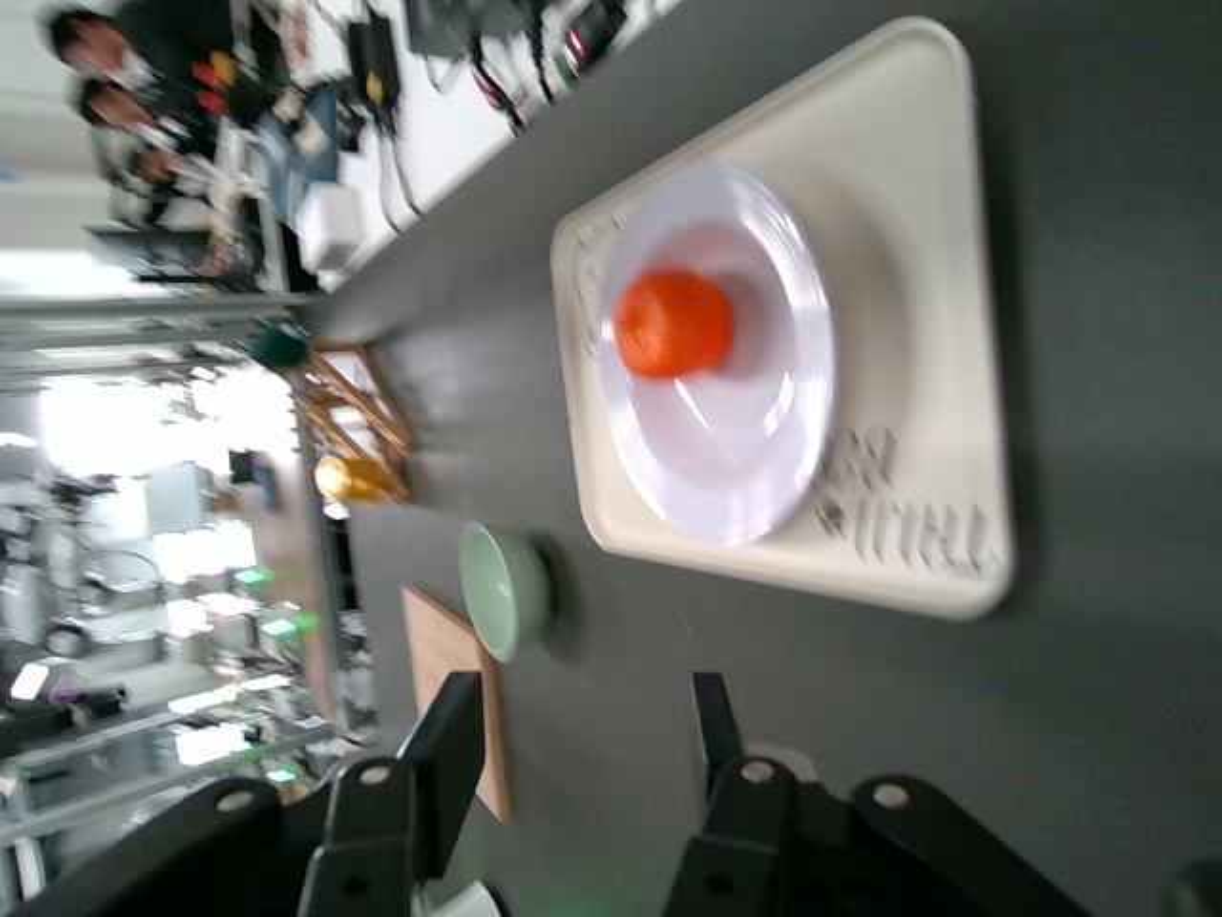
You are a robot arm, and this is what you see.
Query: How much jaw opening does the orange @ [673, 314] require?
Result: Around 7.1cm.
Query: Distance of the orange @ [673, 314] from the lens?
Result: Around 41.9cm.
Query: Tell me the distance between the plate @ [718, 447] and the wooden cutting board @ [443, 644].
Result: Around 68.8cm.
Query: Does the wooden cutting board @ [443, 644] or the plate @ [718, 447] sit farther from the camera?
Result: The wooden cutting board.
